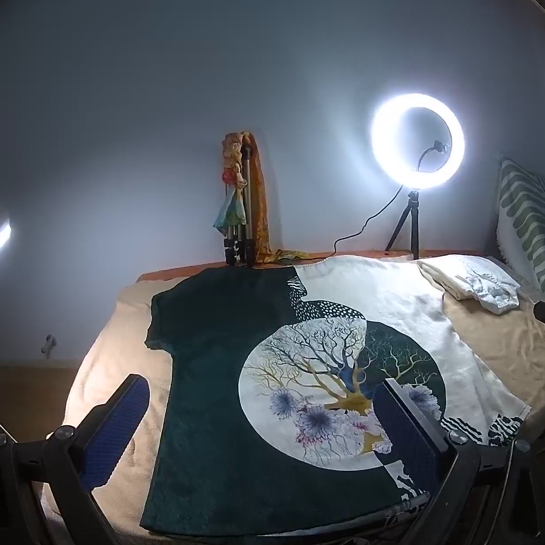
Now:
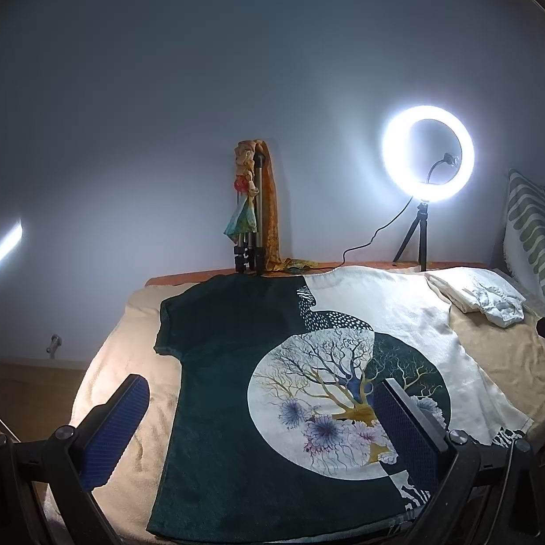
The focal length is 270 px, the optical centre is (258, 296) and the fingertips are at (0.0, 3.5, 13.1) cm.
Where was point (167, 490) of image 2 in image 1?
[159, 484]
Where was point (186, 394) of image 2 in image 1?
[177, 388]
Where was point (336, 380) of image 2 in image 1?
[328, 369]
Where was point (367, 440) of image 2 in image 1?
[361, 429]
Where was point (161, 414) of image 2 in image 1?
[152, 408]
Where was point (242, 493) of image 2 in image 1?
[234, 486]
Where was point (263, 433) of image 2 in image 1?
[254, 424]
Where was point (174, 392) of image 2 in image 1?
[165, 385]
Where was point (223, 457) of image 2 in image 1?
[215, 449]
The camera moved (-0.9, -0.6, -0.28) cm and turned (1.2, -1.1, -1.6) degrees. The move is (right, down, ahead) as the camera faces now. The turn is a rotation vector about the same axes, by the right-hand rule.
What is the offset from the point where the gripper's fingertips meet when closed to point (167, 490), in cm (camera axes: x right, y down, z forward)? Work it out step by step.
Match in image 1: (159, 484)
Lens distortion: too large to triangulate
Depth by eye ≈ 21.8 cm
Right of the camera ≈ -9.6 cm
Down from the camera ≈ 20.4 cm
Offset = (right, down, depth) − fingertips = (-9.6, 20.4, 21.8) − (0.0, 3.5, 13.1) = (-9.6, 16.9, 8.7) cm
If I closed now, would that point be between the fingertips? no
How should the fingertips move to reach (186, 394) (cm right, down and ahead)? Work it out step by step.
Match in image 1: (177, 388)
Lens distortion: small
Without the rotation = (177, 388) rotated by (-1.2, 1.1, 1.6) degrees = (179, 392)
Parallax in x = 179 − 186 = -7 px, too small to triangulate
Depth by eye ≈ 34.2 cm
Right of the camera ≈ -9.8 cm
Down from the camera ≈ 13.4 cm
Offset = (right, down, depth) − fingertips = (-9.8, 13.4, 34.2) − (0.0, 3.5, 13.1) = (-9.8, 9.9, 21.1) cm
If I closed now, would that point be between the fingertips? no
